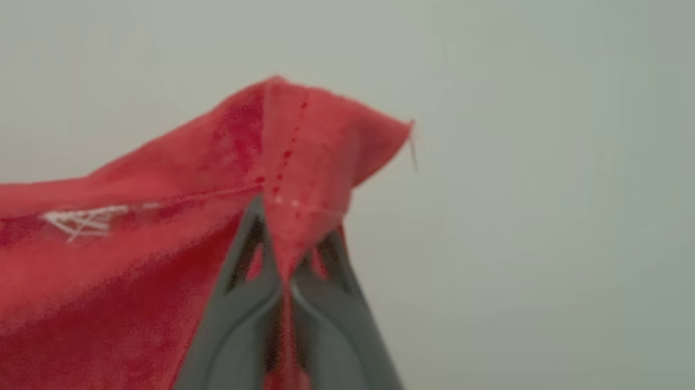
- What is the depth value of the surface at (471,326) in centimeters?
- About 27.0 cm.
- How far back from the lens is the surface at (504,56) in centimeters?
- I'd say 26.2 cm.
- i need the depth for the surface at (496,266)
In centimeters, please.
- Somewhere near 25.9 cm.
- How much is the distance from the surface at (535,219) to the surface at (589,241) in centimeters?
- I'd say 2.5 cm.
